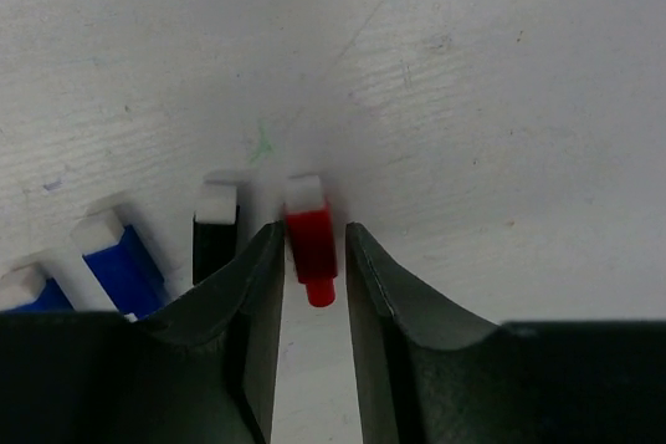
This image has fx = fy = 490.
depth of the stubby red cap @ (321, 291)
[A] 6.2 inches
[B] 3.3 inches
[A]
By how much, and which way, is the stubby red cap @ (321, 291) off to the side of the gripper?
Right by 0.1 inches.
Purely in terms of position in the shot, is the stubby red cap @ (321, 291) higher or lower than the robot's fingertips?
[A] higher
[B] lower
[B]
